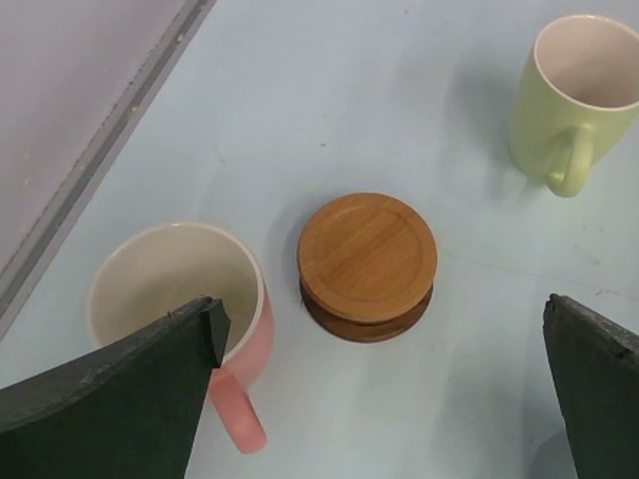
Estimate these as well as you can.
<question>To keep the pink mug at (169,265) from colliding with the yellow-green mug at (590,74), which sideways direction in the image should it not be moved, right or left?</question>
<answer>right</answer>
<question>If the arm swaps the places of the pink mug at (169,265) and the yellow-green mug at (590,74), which way does the yellow-green mug at (590,74) travel in the image, right or left?</question>
<answer>left</answer>
